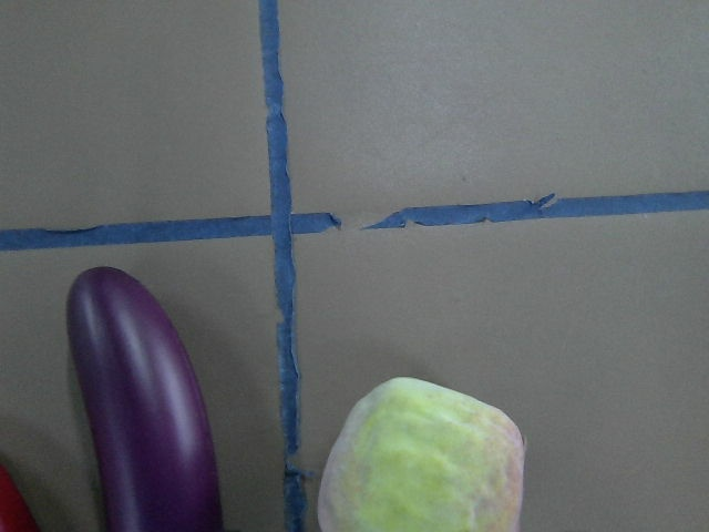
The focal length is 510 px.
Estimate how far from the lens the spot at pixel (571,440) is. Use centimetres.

23.5 cm

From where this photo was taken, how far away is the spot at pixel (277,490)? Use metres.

0.221 m

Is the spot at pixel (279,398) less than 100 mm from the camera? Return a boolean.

false

